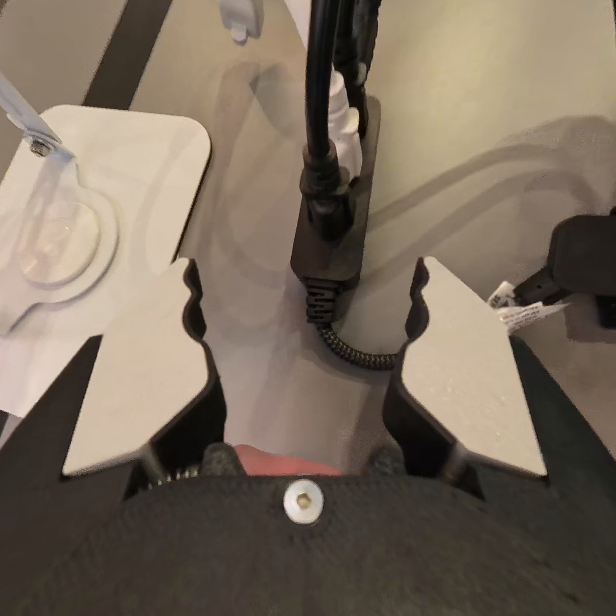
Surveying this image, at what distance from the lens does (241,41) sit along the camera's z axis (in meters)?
0.212

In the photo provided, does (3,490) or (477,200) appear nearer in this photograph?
(3,490)

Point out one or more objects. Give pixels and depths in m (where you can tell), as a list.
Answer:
- loose black plug (615, 259): 0.131 m
- braided supply cord (353, 351)
- grey worktop (460, 67): 0.200 m
- white plug (345, 133): 0.142 m
- power strip (331, 230): 0.162 m

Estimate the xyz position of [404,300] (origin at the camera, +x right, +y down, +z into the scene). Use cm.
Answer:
(5.6, -0.6, 18.4)

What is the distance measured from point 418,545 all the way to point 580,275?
0.472 ft

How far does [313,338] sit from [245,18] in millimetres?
212

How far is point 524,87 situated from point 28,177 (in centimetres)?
36.3

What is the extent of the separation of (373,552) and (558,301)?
15.8 centimetres

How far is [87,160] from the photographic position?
0.762 feet

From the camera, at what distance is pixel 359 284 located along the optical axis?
0.623ft

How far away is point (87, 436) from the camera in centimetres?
6.4

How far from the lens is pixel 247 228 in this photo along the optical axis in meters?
0.207

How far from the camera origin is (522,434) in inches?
2.54

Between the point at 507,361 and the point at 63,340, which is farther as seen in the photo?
the point at 63,340

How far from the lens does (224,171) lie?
217 millimetres

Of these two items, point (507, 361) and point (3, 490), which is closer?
point (3, 490)

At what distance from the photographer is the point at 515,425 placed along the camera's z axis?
0.216 feet

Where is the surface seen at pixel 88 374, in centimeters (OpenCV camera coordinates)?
(-5.1, 1.5, 7.5)
